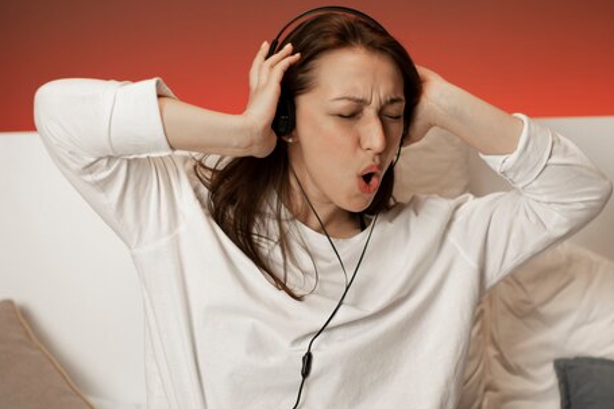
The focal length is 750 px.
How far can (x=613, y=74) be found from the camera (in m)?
2.35

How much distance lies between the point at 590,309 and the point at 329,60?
34.2 inches

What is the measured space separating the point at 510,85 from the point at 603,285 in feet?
2.95

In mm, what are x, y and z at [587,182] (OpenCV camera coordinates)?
(521, -40, 1371)

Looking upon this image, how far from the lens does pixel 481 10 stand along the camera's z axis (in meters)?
2.37

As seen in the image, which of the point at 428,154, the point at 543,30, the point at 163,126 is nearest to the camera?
the point at 163,126

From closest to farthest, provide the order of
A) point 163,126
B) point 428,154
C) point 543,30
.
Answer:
point 163,126
point 428,154
point 543,30

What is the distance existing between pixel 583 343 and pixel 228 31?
1445 mm

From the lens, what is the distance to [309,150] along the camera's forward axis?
50.8 inches

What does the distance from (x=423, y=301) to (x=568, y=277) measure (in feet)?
1.63

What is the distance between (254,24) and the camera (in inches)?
94.9

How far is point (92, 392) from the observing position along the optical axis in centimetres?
182

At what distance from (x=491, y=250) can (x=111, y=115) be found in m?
0.74

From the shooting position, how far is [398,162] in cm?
171

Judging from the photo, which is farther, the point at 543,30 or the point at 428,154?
the point at 543,30

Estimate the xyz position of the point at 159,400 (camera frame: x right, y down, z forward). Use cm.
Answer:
(-26, 35, 135)

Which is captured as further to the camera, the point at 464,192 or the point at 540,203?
the point at 464,192

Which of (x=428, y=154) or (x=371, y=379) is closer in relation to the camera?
(x=371, y=379)

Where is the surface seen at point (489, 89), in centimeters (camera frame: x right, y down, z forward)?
(58, -37, 239)

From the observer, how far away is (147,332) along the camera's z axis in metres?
1.37

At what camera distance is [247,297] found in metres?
1.29

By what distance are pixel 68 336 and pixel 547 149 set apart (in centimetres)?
119

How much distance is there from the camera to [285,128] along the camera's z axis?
1269 millimetres
